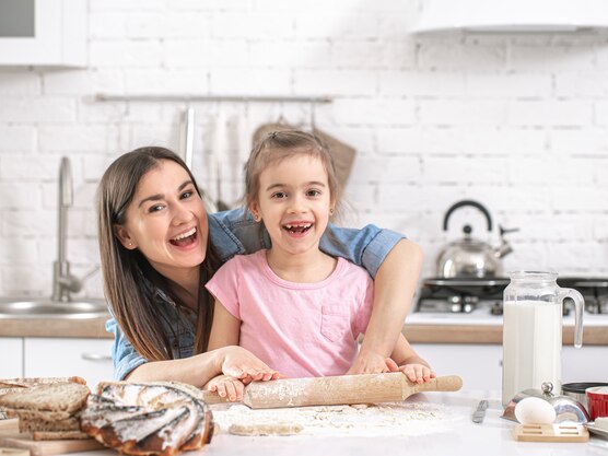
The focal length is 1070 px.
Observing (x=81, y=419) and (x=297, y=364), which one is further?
(x=297, y=364)

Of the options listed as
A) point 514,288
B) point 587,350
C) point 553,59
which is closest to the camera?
point 514,288

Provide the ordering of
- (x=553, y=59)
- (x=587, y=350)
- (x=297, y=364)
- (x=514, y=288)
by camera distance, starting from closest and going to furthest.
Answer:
(x=514, y=288) → (x=297, y=364) → (x=587, y=350) → (x=553, y=59)

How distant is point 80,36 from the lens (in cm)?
370

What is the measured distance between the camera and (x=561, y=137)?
368 cm

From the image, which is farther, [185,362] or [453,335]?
[453,335]

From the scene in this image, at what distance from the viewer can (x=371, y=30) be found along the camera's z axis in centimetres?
370

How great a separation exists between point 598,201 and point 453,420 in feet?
7.07

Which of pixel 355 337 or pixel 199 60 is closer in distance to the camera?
pixel 355 337

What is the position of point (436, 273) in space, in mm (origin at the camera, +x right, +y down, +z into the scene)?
(447, 155, 3589)

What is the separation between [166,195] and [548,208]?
1881mm

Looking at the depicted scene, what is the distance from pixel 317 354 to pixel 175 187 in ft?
1.47

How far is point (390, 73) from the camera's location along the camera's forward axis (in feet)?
12.1

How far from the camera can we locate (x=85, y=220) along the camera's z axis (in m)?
3.78

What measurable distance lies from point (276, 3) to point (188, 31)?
321 millimetres

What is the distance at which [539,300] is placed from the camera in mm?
1790

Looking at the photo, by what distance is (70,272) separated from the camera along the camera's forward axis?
3761 millimetres

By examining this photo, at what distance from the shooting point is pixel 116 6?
12.3 feet

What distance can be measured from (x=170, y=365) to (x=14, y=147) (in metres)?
2.05

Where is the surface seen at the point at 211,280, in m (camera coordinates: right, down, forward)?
(-0.19, 0.11, 2.22)

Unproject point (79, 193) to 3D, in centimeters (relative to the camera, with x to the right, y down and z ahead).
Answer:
(-79, -12, 377)

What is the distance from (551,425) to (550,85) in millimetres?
2289

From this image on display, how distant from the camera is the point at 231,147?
3.74 meters
